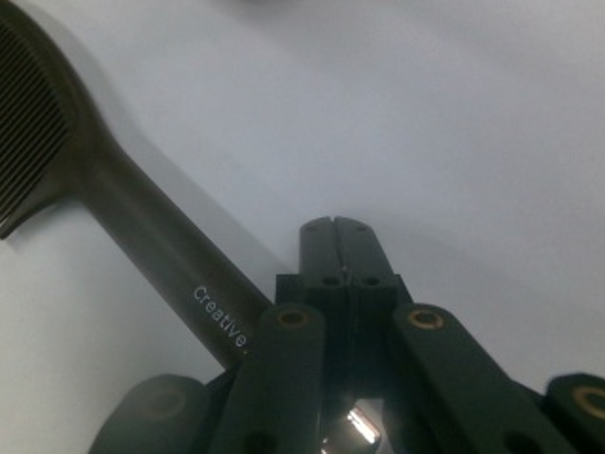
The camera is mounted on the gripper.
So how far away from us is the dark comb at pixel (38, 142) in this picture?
The dark comb at pixel (38, 142) sits about 0.127 metres away.
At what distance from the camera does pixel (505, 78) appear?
The depth is 0.122 metres.
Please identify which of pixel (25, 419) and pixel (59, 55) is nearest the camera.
Pixel (25, 419) is nearer.
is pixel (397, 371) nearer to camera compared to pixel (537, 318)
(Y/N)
Y
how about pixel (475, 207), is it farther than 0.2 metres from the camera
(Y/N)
N
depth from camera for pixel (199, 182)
About 0.123 metres.
